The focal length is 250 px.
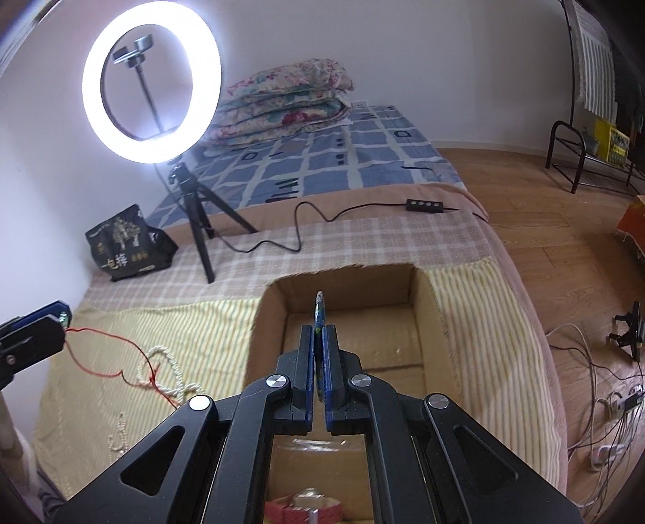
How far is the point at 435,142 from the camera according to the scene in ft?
4.299

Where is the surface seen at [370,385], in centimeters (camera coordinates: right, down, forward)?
(1.8, 3.9, 7.4)

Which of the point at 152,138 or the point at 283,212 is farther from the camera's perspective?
the point at 283,212

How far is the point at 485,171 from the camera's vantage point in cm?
106.2

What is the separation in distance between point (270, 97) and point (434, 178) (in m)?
0.741

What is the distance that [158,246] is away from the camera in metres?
0.428

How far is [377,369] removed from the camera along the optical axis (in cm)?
23.2

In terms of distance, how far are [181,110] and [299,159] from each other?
0.529m

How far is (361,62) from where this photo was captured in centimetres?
101.3

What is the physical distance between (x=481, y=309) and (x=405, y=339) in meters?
0.103

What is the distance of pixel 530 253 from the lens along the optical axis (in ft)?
2.128

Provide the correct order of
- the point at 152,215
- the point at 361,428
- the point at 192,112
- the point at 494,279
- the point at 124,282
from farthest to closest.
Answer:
the point at 152,215 > the point at 124,282 > the point at 494,279 > the point at 192,112 > the point at 361,428

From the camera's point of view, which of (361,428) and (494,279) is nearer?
(361,428)

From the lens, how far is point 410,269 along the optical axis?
0.244 m

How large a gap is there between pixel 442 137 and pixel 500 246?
133.5 cm

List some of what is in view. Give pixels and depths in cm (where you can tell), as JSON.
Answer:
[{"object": "black bag", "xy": [129, 243], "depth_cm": 41.5}, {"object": "red-strap watch", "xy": [308, 505]}, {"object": "white pearl necklace", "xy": [165, 367]}, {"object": "thin blue bangle", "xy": [319, 312]}, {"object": "tripod", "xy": [194, 207], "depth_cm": 35.8}, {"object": "open cardboard box", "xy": [419, 282], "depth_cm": 24.0}]

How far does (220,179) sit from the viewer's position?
0.761 metres

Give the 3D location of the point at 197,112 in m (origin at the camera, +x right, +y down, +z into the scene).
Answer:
(-0.149, -0.193, 0.238)
